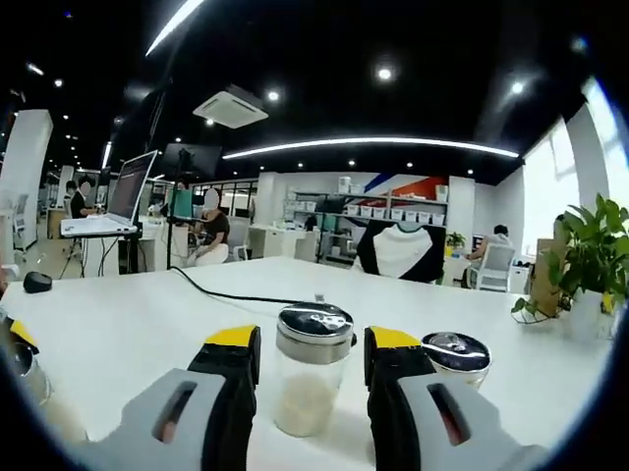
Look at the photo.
distance from camera to the steel-capped seasoning bottle seen at <313, 369> (centimetres): 11.3
measured depth of the spot at pixel <447, 369> (centimetres): 7.3
depth difference (the spot at pixel <304, 123> farther than the spot at pixel <318, 277>) (centimetres): 279.3
the spot at pixel <317, 331> distance from lens (centimetres): 11.9
